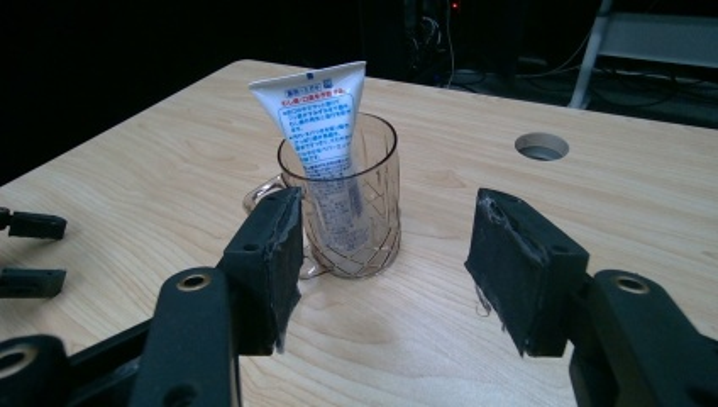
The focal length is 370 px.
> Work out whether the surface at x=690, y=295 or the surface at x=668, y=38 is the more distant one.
the surface at x=668, y=38
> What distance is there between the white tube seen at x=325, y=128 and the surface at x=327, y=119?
roughly 5 mm
